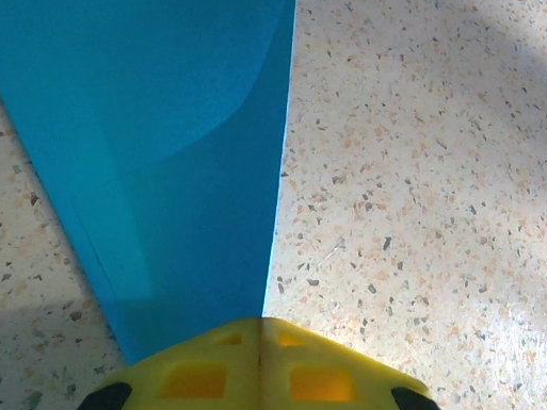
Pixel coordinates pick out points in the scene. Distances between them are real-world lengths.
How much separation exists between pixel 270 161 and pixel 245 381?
8.2cm

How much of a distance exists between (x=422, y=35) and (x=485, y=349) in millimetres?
134

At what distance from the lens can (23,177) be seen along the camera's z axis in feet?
0.343

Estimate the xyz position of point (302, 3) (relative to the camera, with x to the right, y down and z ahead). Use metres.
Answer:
(0.011, -0.079, 0.160)

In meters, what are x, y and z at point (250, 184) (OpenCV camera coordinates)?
(-0.007, -0.006, 0.130)

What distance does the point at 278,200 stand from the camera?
136mm

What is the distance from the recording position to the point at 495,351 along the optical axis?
0.161 meters

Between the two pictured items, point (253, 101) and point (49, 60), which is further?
point (253, 101)

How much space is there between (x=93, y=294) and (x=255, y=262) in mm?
46

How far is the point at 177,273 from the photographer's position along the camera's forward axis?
113 mm

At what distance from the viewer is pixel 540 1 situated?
24.0 centimetres

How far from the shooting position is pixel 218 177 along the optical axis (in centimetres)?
12.5

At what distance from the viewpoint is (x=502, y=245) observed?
177 mm

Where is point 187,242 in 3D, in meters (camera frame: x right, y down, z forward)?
(-0.024, 0.010, 0.116)

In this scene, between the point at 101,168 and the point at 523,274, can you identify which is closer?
the point at 101,168

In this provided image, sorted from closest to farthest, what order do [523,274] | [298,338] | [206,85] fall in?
[298,338]
[206,85]
[523,274]

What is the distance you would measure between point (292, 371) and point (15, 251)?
2.95 inches

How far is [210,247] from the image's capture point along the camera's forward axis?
11.9cm

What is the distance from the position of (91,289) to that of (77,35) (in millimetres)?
71

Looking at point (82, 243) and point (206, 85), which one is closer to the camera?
point (82, 243)

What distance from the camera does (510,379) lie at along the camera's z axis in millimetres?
161

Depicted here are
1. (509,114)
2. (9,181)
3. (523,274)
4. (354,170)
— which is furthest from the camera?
(509,114)

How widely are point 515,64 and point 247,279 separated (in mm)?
185
